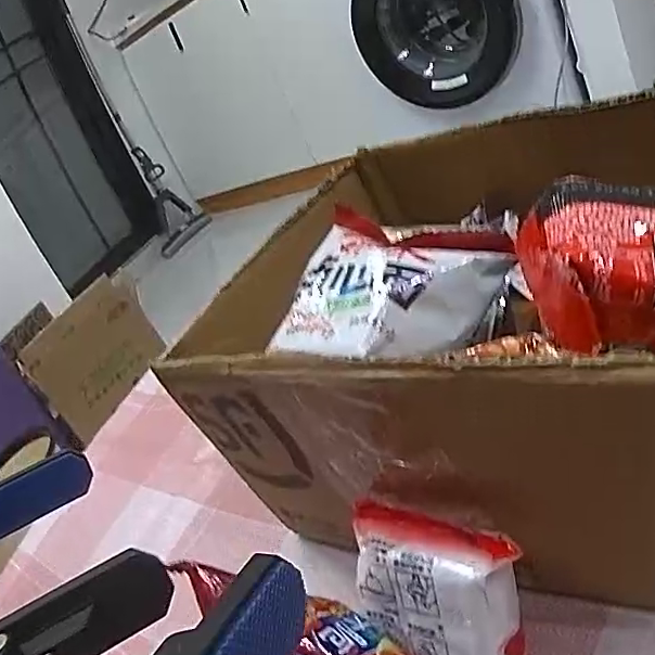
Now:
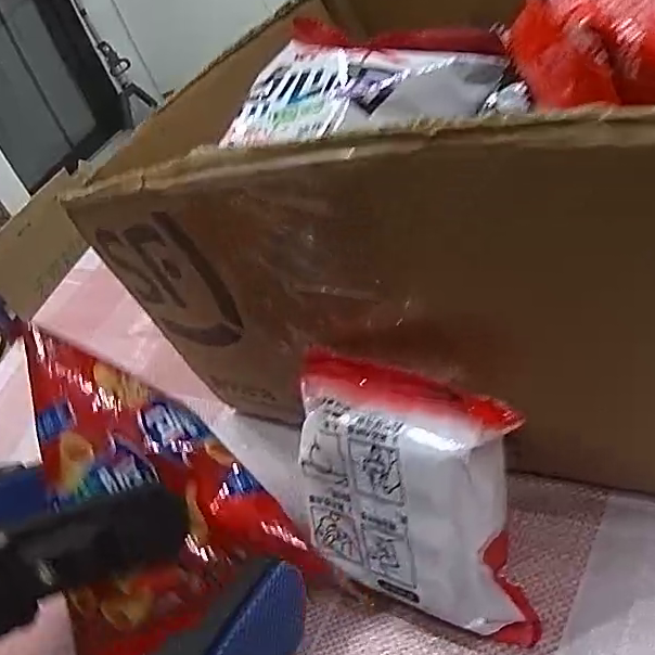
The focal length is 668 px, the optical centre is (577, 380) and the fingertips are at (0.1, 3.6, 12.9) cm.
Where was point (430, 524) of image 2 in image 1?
[460, 631]
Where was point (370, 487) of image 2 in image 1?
[413, 604]
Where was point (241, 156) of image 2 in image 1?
[314, 363]
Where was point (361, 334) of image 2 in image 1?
[402, 484]
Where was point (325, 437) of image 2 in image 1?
[377, 568]
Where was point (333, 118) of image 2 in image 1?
[378, 313]
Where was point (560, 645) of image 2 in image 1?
out of view
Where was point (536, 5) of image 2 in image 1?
[534, 223]
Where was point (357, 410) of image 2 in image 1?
[400, 547]
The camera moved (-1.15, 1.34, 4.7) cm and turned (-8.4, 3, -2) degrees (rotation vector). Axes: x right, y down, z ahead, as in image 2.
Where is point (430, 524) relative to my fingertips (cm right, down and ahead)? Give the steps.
Match in image 1: (460, 631)
Lens distortion: too large to triangulate
Depth by eye ~ 14.0 cm
Right of the camera = (x - centre x) * depth / focal length = (430 - 577) * 14.0 / 668 = -3.1 cm
Down from the camera = (y - centre y) * depth / focal length = (524 - 380) * 14.0 / 668 = 3.0 cm
Offset = (right, down, depth) - fingertips = (-3.1, 3.0, 14.0) - (0.1, 3.6, 12.9) = (-3.2, -0.6, 1.1) cm
Is that point where the fingertips would close? maybe
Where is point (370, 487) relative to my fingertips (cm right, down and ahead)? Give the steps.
Match in image 1: (413, 604)
Lens distortion: too large to triangulate
Depth by eye ~ 14.3 cm
Right of the camera ~ -4.6 cm
Down from the camera ~ 2.4 cm
Offset = (right, down, depth) - fingertips = (-4.6, 2.4, 14.3) - (0.1, 3.6, 12.9) = (-4.7, -1.2, 1.4) cm
Is that point where the fingertips would close? no
